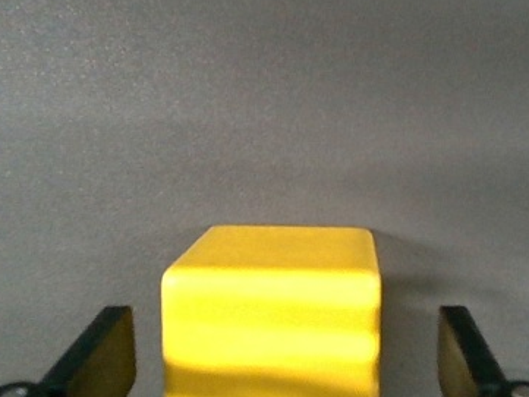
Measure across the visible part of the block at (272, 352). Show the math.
Actual span ≈ 4.9 cm
Opposite edges: (161, 352), (380, 352)
Span in pixels = 380 - 161 = 219 px
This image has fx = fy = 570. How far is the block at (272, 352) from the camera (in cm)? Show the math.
Distance from the camera = focal length · actual span / span in pixels = 570 · 4.9 / 219 = 12.8 cm
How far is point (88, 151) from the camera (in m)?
0.175
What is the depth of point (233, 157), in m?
0.174
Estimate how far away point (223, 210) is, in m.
0.175
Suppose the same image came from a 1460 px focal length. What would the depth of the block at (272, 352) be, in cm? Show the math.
Distance from the camera = focal length · actual span / span in pixels = 1460 · 4.9 / 219 = 32.7 cm
